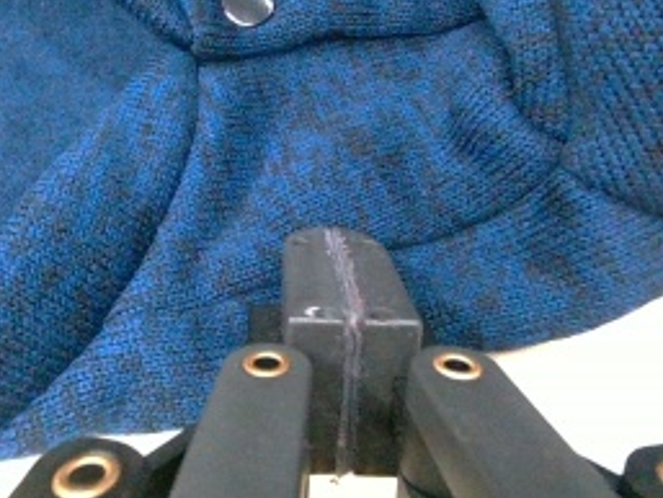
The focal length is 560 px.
The snap button at (x=246, y=1) sits 0.130 meters from the camera.
Pixel (x=308, y=383) lies at roughly 0.069 meters from the camera.
The estimated depth of pixel (x=109, y=321) from the camera is 0.116 meters.
Between the snap button at (x=246, y=1) and pixel (x=610, y=174), the distance is 0.089 meters.
The camera is separated from pixel (x=163, y=184) by 0.122 meters.
In this image, the depth of pixel (x=610, y=174) is roughly 0.123 meters.
The range from the camera to pixel (x=277, y=86) is 0.132 meters.
